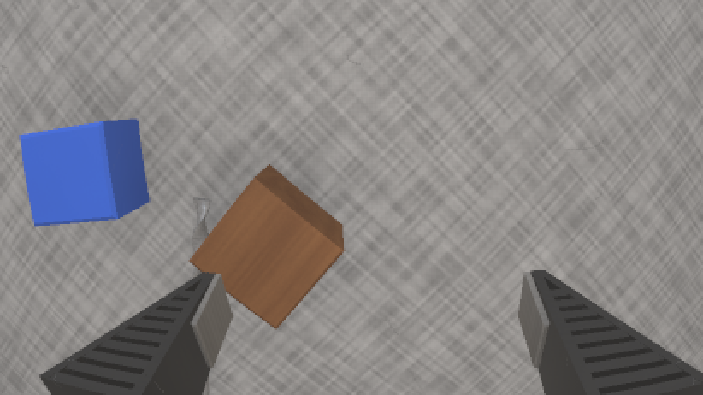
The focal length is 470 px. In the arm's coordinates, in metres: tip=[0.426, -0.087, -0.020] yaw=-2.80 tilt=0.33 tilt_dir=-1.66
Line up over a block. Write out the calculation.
Block: pixel (84, 171)
Spot straight below the gripper: (360, 245)
Offset right in the picture ≈ -0.092 m
Offset up in the picture ≈ 0.035 m
Picture right, in the arm's axes = (cos(yaw), sin(yaw)) = (cos(-2.80), sin(-2.80)) = (-0.942, -0.335)
Picture up, in the arm's axes = (-sin(yaw), cos(yaw)) = (0.335, -0.942)
Move = offset right × picture right + offset up × picture up = -0.092 × (-0.942, -0.335) + 0.035 × (0.335, -0.942) = (0.098, -0.002) m
New position = tip + move = (0.426, -0.087) + (0.098, -0.002) = (0.524, -0.089) m
Distance to move = √(0.098² + (-0.002)²) = 0.098 m
Lined up before moving (within 0.02 m)? 0.098 ≥ 0.02, so no
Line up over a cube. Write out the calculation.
Cube: pixel (271, 247)
Spot straight below the gripper: (360, 245)
Offset right in the picture ≈ -0.028 m
Offset up in the picture ≈ 0.011 m
Picture right, in the arm's axes = (cos(yaw), sin(yaw)) = (cos(-2.80), sin(-2.80)) = (-0.942, -0.335)
Picture up, in the arm's axes = (-sin(yaw), cos(yaw)) = (0.335, -0.942)
Move = offset right × picture right + offset up × picture up = -0.028 × (-0.942, -0.335) + 0.011 × (0.335, -0.942) = (0.030, -0.001) m
New position = tip + move = (0.426, -0.087) + (0.030, -0.001) = (0.456, -0.088) m
Distance to move = √(0.030² + (-0.001)²) = 0.030 m
Lined up before moving (within 0.02 m)? 0.030 ≥ 0.02, so no
